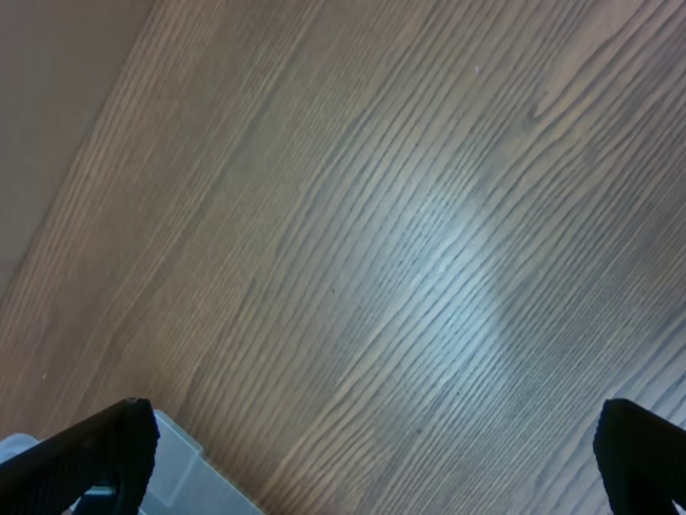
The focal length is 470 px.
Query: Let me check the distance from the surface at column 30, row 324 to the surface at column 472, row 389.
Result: Approximately 48.6 cm.
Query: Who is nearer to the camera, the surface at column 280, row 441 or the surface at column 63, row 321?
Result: Closer: the surface at column 280, row 441
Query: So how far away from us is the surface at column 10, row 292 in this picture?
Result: 54.8 cm, roughly.
